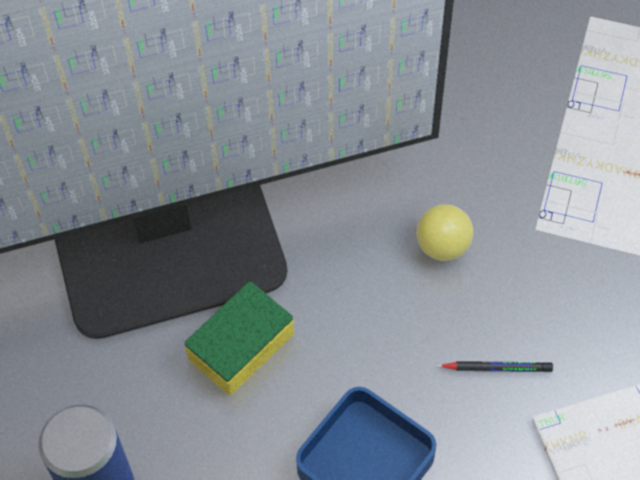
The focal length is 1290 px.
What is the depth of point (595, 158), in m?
1.376
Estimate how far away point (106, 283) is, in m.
1.296
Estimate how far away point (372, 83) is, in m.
1.192
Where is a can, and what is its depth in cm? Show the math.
Location: (83, 446)
Edges: (39, 442), (120, 442)
Size in the image = 120 - 39 = 81 px
Actual size ≈ 6.8 cm
Depth = focal length * actual size / size in the image = 1290 * 6.8 / 81 = 108.3 cm
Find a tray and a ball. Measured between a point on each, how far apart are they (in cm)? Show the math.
Tray: at (366, 442), depth ≈ 121.2 cm
Ball: at (444, 232), depth ≈ 127.1 cm
Difference across the image ≈ 21.3 cm
Depth difference = 127.1 - 121.2 = 5.9 cm
Total distance = sqrt(difference across the image^2 + depth difference^2) = sqrt(21.3^2 + 5.9^2) = 22.1 cm
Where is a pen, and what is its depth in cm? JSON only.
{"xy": [499, 366], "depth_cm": 124.3}
